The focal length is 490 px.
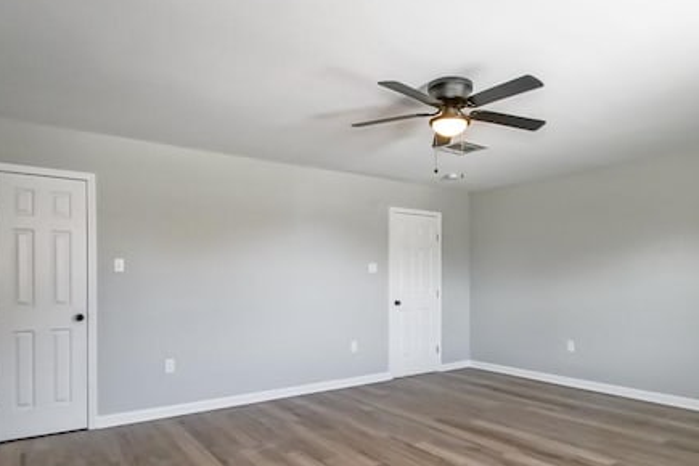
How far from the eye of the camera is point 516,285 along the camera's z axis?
6124mm

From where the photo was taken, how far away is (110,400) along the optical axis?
4.22 m

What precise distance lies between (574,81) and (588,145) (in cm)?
159

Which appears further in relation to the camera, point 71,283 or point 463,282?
point 463,282

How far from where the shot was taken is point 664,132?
13.3 ft

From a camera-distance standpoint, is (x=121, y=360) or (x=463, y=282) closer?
(x=121, y=360)

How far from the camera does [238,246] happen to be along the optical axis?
4.96m

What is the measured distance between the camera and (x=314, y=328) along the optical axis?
17.6 feet

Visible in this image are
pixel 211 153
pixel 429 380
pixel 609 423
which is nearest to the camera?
pixel 609 423

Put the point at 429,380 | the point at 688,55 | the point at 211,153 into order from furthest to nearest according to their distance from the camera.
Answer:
the point at 429,380 → the point at 211,153 → the point at 688,55

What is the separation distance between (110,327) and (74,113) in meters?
1.75

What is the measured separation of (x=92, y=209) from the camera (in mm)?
4285

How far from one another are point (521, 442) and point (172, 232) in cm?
350

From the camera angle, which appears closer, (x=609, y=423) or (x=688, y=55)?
(x=688, y=55)

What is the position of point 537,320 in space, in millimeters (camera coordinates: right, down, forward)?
(2314, 1082, 5820)

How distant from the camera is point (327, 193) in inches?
220

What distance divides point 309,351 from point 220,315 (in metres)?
1.07

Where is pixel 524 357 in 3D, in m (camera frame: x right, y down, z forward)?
(2.20, 1.57, 5.93)

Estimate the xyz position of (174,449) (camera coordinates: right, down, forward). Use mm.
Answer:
(-1285, 1597, 3570)

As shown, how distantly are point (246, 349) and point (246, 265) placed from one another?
2.76ft

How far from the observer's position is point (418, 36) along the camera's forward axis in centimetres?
256

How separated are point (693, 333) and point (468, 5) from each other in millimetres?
3959

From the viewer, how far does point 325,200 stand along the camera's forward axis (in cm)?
556
